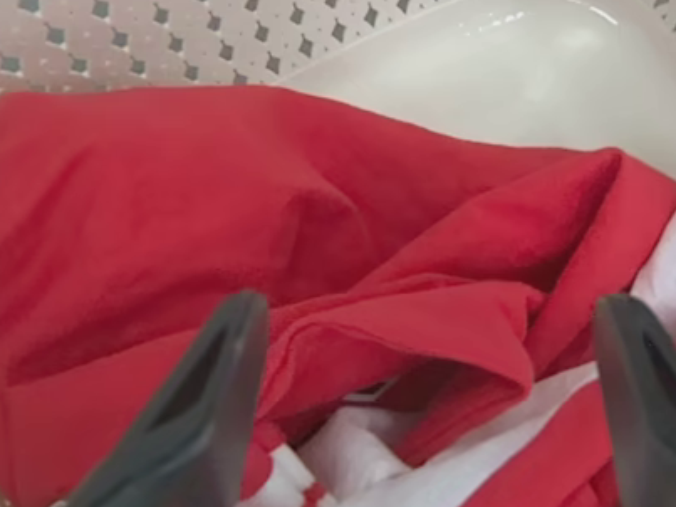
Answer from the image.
The vector from the clothing located at (108, 220) to the surface at (584, 173) has a length of 11.5 cm.
By my estimate, the surface at (643, 252) is 19.3 cm from the camera.
Relative to the camera, the clothing located at (108, 220) sits at a depth of 19.0 cm.
The surface at (324, 121) sits 22.6 cm from the camera.
